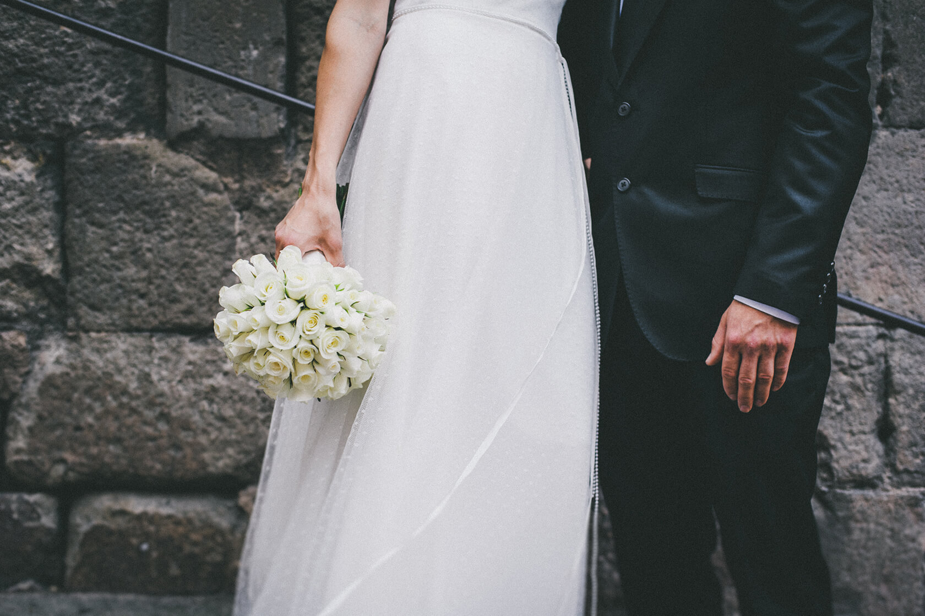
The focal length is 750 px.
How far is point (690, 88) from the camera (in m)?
1.328
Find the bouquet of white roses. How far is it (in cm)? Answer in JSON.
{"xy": [303, 325], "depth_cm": 116.1}
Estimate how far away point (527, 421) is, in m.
1.272
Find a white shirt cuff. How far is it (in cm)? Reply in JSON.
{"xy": [768, 309], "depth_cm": 120.0}
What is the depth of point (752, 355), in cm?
121.5
